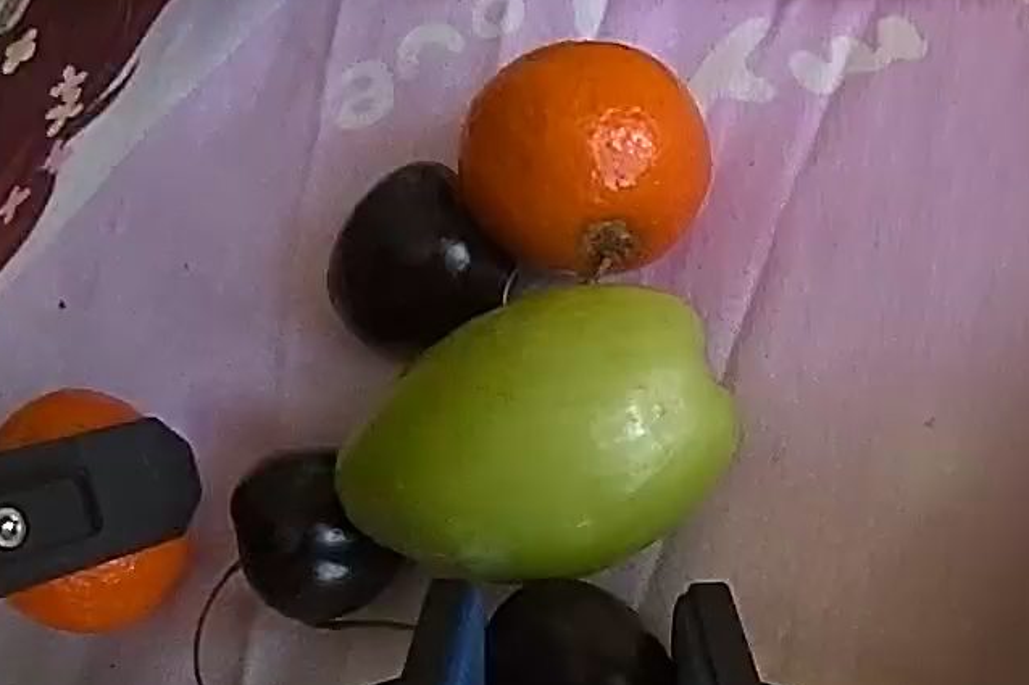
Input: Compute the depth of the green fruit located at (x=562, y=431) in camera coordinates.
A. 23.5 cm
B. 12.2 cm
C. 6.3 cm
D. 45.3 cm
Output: B.
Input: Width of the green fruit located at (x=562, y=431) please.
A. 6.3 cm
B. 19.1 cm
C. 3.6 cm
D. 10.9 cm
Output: C.
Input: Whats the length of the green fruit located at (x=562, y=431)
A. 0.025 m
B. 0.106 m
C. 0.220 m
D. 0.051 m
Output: D.
